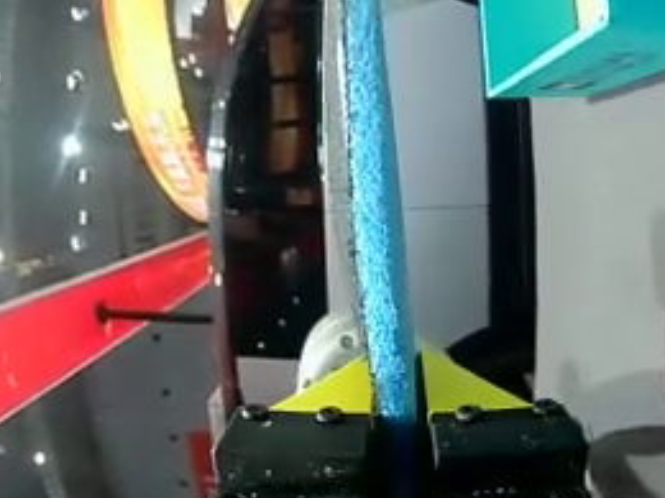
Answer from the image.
Q1. Estimate, in the real 3D scene, the distance from the point at [185, 460] to the point at [80, 21].
(A) 19.9 ft
(B) 9.1 ft
(C) 1.9 ft
(D) 4.2 ft
A1. A

Q2. Estimate, in the real 3D scene, the distance from the point at [520, 251] to the point at [612, 246].
(A) 7.0 ft
(B) 18.7 ft
(C) 11.4 ft
(D) 4.3 ft
A2. A

Q3. Estimate, in the real 3D scene, the distance from the point at [37, 460] to the point at [443, 251].
(A) 19.3 ft
(B) 39.5 ft
A3. A

Q4. Between the point at [612, 246] and the point at [443, 251], how much farther out is the latter?
(A) 3.5 ft
(B) 12.7 ft
(C) 1.8 ft
(D) 6.6 ft
A4. D

Q5. how far away is the point at [80, 21] from the camera in this shot
(A) 11.1 ft
(B) 20.3 ft
A5. B

Q6. If you measured from the camera, would the point at [520, 251] or the point at [185, 460] be closer?
(A) the point at [185, 460]
(B) the point at [520, 251]
A6. B

Q7. How far back from the lens is the point at [139, 34]?
(A) 6.0 ft
(B) 21.2 ft
(C) 11.2 ft
(D) 3.2 ft
A7. B

